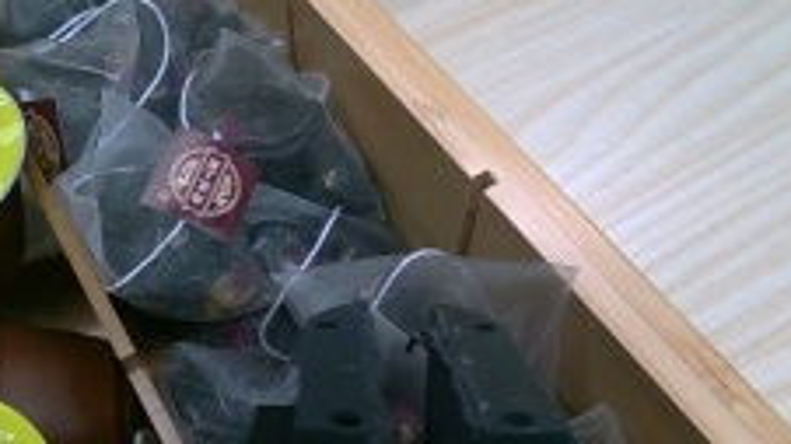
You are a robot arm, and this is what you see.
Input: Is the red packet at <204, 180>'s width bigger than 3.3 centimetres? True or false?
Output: False
